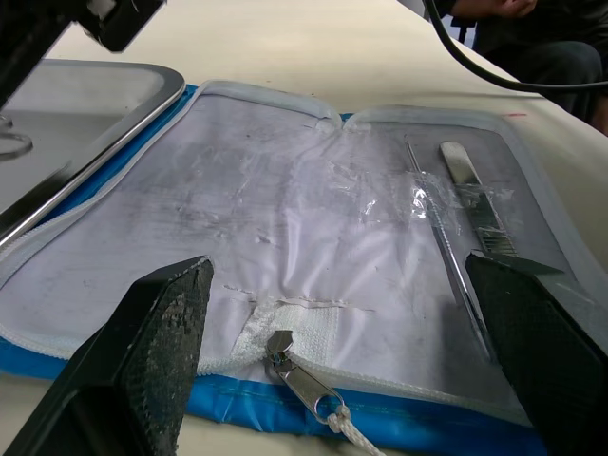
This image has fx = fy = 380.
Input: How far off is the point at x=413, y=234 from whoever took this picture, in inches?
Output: 5.0 inches
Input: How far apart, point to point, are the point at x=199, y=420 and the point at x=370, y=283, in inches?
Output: 2.3 inches
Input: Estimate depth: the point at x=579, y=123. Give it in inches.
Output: 8.5 inches
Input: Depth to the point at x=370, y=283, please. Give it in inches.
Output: 4.3 inches
